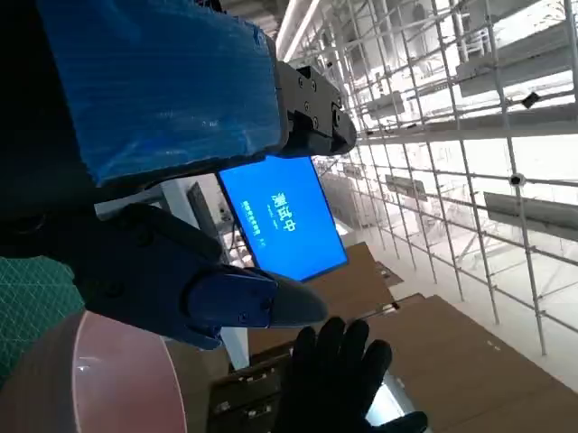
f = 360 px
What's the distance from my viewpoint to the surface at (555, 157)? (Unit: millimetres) 2418mm
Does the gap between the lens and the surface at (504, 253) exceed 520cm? No
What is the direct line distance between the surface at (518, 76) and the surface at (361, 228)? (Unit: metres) 3.547m
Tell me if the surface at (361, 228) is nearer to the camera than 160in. No
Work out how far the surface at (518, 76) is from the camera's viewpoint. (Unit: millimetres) 2469mm
